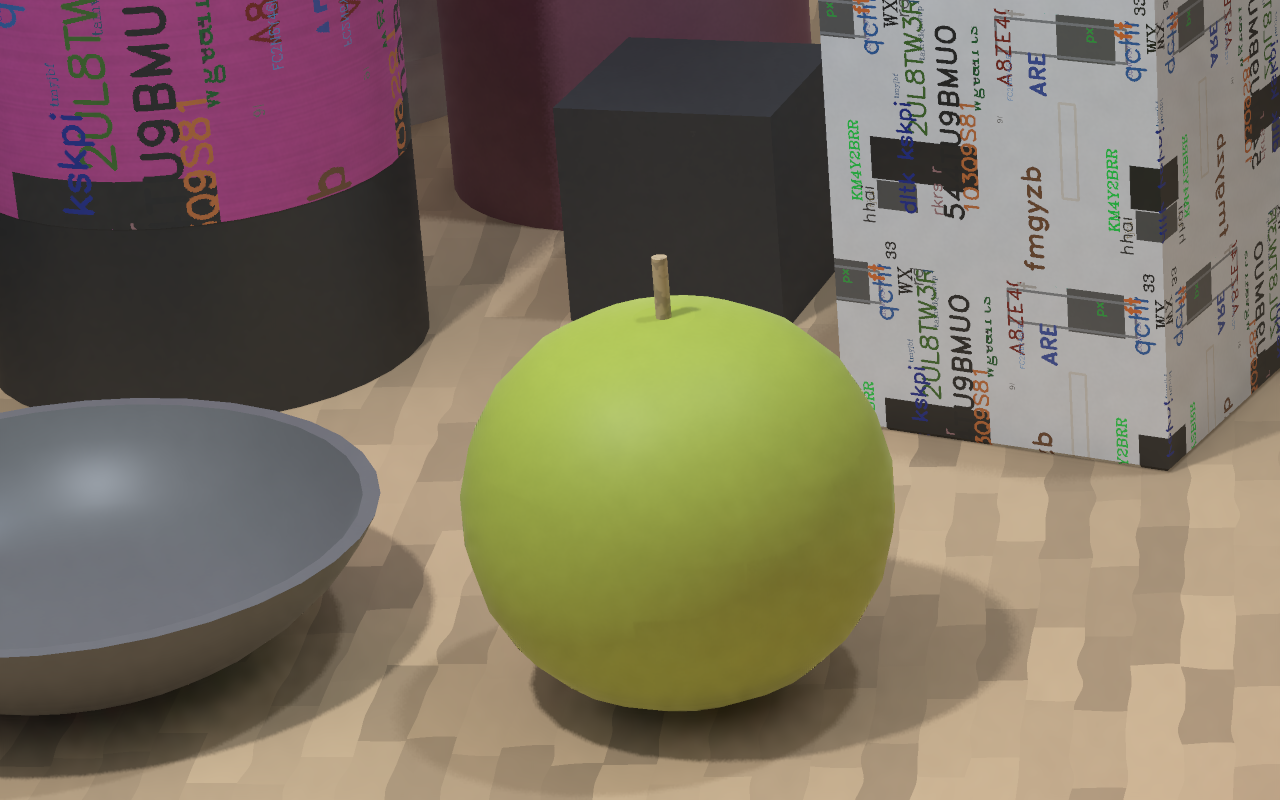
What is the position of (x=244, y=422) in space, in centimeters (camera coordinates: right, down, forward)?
(-7.0, 0.4, 79.8)

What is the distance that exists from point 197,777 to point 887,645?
0.12 metres

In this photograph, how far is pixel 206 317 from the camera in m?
0.85

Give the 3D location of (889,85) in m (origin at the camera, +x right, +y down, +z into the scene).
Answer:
(0.045, -0.056, 0.803)

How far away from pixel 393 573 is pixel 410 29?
248mm

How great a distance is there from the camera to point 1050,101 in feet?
2.58

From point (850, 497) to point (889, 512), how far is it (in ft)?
0.05

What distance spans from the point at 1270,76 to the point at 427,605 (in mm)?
184

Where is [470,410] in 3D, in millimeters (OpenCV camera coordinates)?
(-32, 2, 855)

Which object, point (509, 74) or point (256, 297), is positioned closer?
point (256, 297)

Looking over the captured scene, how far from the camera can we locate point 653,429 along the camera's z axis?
69.4 centimetres

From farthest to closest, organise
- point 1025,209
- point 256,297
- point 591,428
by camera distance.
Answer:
point 256,297 → point 1025,209 → point 591,428

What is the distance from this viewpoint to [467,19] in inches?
37.00

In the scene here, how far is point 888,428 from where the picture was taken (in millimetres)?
831

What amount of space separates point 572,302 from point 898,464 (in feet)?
0.34

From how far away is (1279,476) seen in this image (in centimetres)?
79.8

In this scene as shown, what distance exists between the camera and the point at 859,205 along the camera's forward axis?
815 mm

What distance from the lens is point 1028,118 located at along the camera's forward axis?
79.1 centimetres

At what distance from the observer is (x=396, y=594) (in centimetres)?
77.9

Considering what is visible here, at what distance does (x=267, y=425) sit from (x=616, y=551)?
0.395ft

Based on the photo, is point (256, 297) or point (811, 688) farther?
point (256, 297)

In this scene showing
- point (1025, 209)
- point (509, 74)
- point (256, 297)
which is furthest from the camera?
point (509, 74)

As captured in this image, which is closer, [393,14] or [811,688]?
[811,688]
